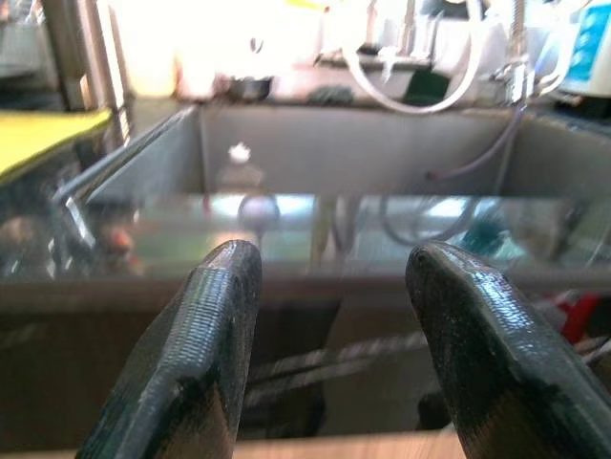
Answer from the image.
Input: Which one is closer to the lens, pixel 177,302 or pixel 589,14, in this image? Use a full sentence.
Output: Of pixel 177,302 and pixel 589,14, the one in front from the camera's view is pixel 177,302.
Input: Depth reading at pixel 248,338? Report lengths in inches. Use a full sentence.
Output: The distance from the camera to pixel 248,338 is 3 inches.
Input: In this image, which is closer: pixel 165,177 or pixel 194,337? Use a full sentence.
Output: Depth-wise, of pixel 165,177 and pixel 194,337, the nearer is pixel 194,337.
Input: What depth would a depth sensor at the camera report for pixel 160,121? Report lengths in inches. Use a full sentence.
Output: Pixel 160,121 lies at roughly 17 inches from the camera.
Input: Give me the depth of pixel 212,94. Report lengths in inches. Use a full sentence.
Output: The distance from the camera to pixel 212,94 is 23 inches.
